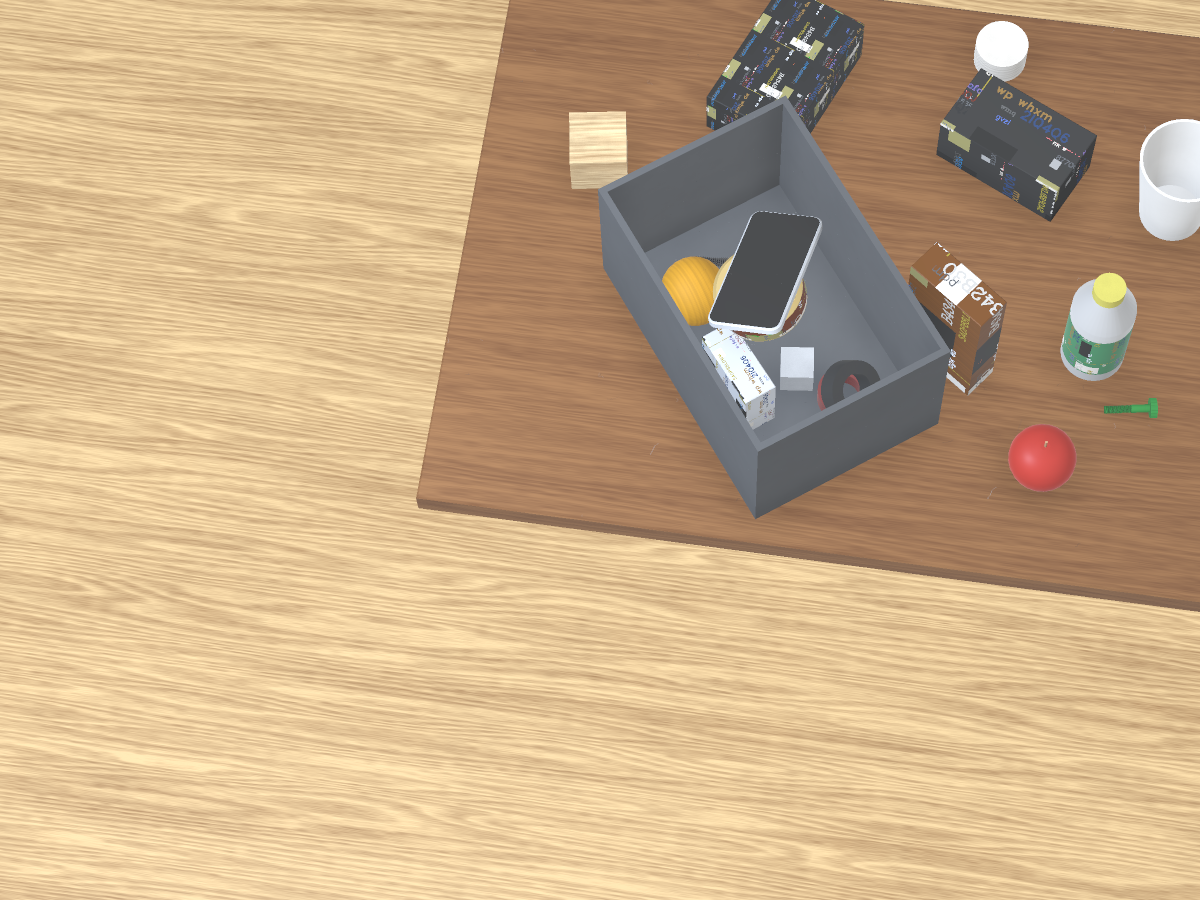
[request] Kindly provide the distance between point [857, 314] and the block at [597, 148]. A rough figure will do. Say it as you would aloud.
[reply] One foot.
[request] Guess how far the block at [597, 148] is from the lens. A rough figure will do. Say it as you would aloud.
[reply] Ten feet.
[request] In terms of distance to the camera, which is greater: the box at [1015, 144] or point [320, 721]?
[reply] Point [320, 721].
